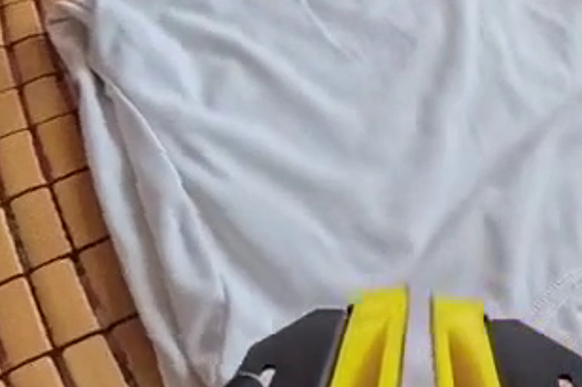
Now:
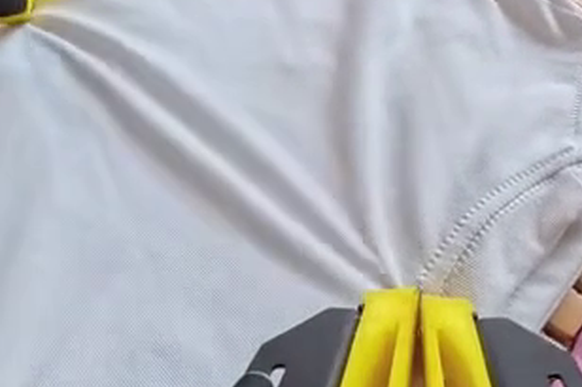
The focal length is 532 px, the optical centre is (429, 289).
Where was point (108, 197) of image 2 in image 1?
[464, 147]
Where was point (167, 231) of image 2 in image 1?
[501, 184]
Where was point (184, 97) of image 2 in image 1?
[509, 104]
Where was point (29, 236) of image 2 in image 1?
[410, 147]
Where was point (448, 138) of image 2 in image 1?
out of view
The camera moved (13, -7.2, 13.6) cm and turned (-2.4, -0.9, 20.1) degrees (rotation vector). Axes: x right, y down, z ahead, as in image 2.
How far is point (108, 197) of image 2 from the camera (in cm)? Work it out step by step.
Match in image 1: (464, 147)
Lens distortion: too large to triangulate
Estimated depth ≈ 20.2 cm
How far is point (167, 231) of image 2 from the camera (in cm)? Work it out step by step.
Match in image 1: (501, 184)
Lens distortion: too large to triangulate
Estimated depth ≈ 20.0 cm
